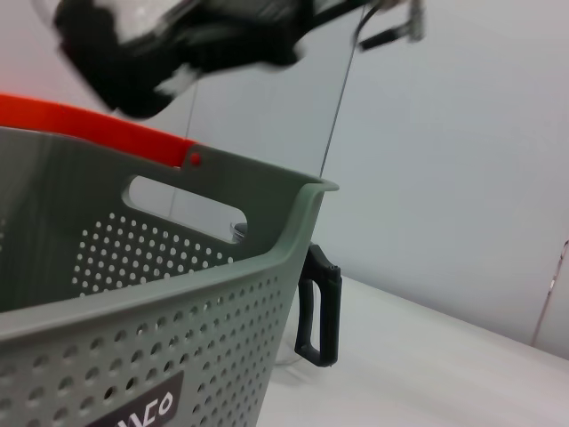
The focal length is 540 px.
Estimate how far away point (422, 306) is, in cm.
87.1
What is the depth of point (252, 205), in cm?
38.2
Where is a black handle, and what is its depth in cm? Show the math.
Location: (318, 271)
Edge pixels: (315, 364), (322, 251)
Size in the image = √((322 - 315)² + (364 - 251)²) = 113 px
Physical size ≈ 10.5 cm
Depth = focal length × physical size / size in the image = 540 × 10.5 / 113 = 50.2 cm
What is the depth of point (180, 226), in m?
0.411
